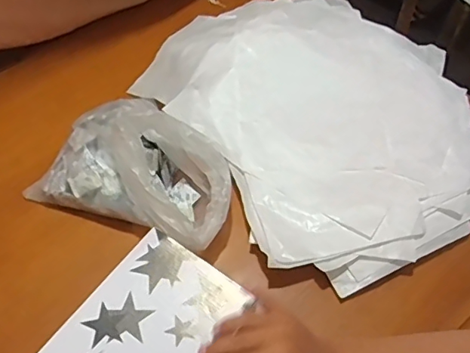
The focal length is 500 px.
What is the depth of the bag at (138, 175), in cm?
65.5
